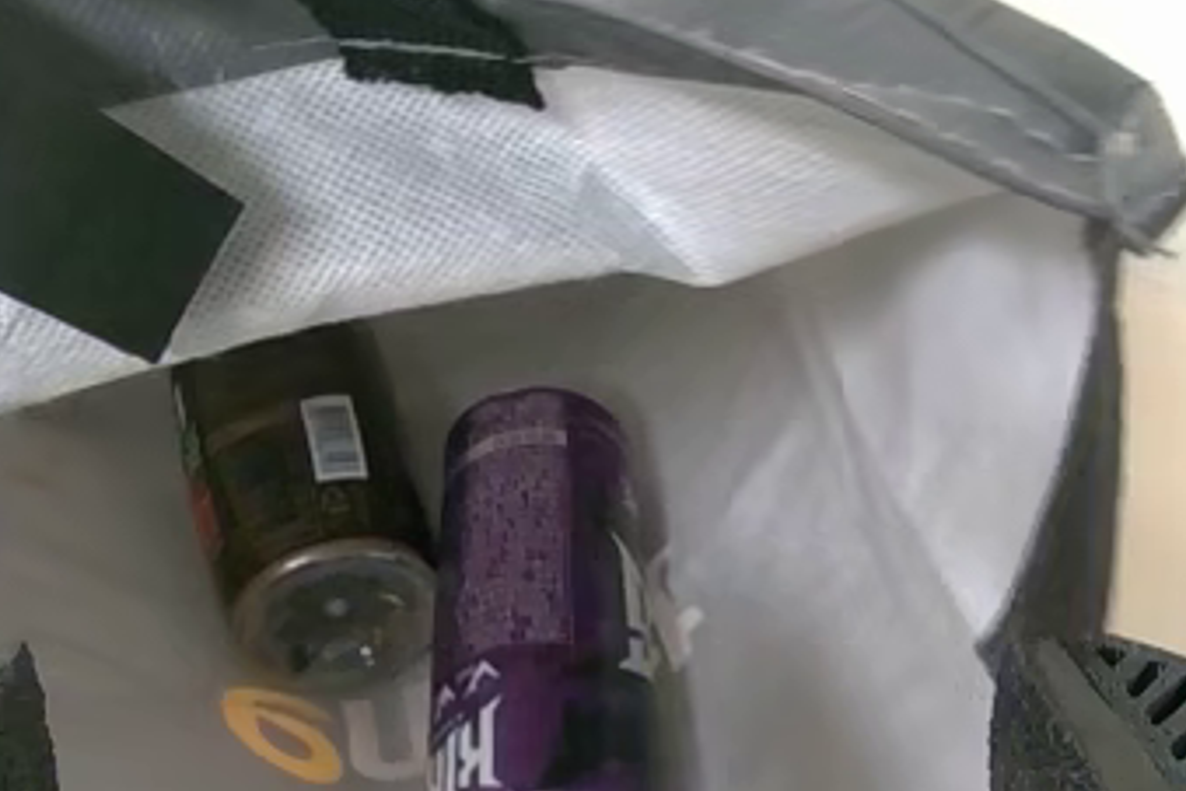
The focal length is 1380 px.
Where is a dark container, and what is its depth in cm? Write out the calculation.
Location: (299, 491)
Edges: (204, 545), (411, 482)
Span in pixels = √((411 - 204)² + (545 - 482)²) = 216 px
Actual span ≈ 6.1 cm
Distance = focal length × actual span / span in pixels = 1380 × 6.1 / 216 = 39.0 cm
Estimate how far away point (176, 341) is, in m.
0.177
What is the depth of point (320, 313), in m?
0.186
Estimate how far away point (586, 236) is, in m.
0.192
